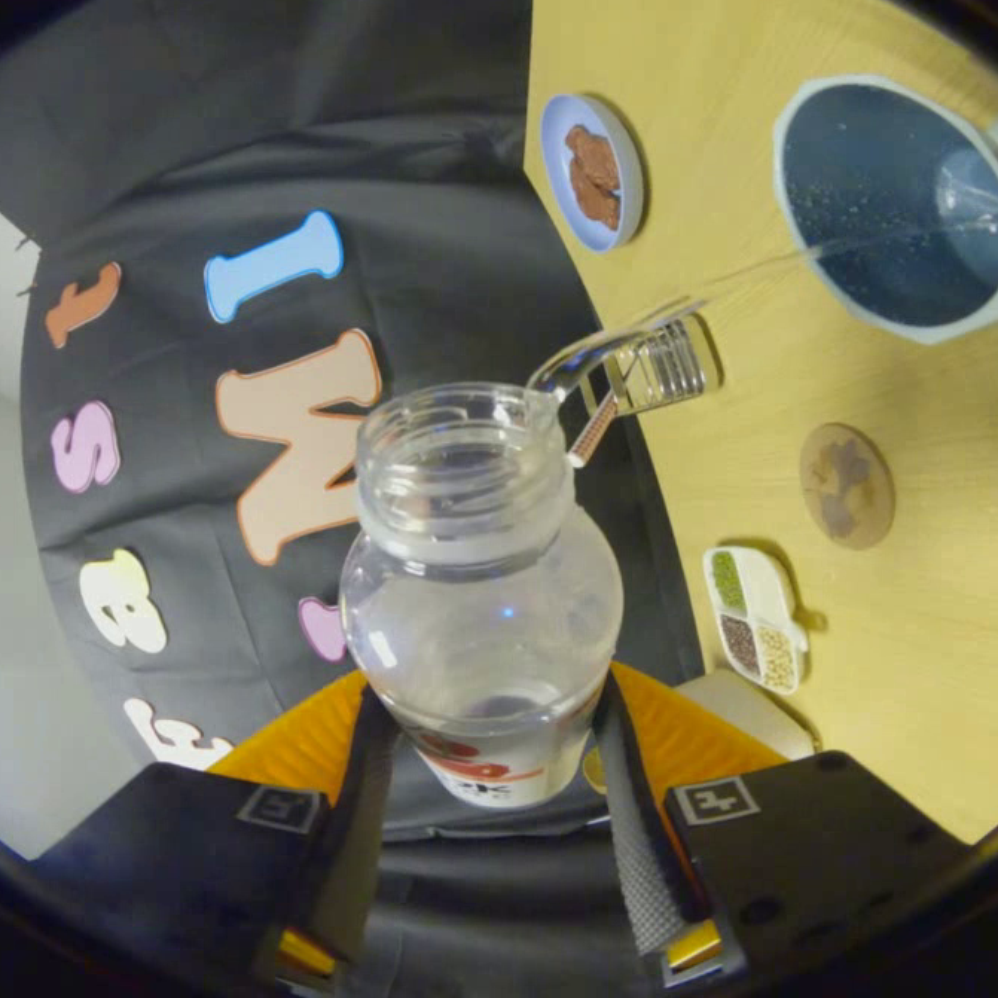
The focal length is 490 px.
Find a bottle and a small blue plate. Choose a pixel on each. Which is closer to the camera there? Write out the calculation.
Bottle: at (482, 597), depth ≈ 8.9 cm
Small blue plate: at (591, 173), depth ≈ 39.7 cm
Compare the depths: 8.9 < 39.7
Closer to the camera: bottle
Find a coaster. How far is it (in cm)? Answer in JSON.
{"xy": [847, 485], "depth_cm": 24.3}
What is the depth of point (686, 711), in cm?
10.5
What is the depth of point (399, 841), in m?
0.662
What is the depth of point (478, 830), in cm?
64.8
